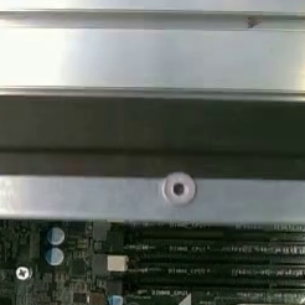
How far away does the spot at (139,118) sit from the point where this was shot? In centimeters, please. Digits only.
7.4

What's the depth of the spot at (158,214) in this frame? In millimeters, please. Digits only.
74

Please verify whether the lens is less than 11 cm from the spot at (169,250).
No

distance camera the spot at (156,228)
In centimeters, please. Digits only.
21.9

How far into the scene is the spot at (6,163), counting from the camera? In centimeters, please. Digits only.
7.2

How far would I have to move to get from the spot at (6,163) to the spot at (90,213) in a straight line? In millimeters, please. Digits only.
15

